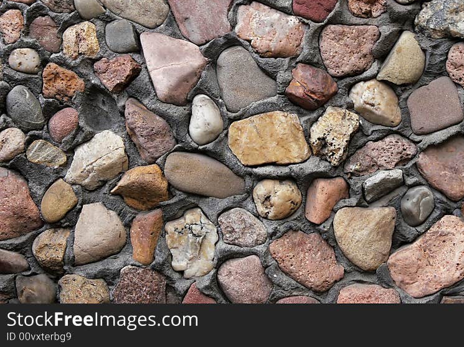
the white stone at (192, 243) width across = 0.08 m.
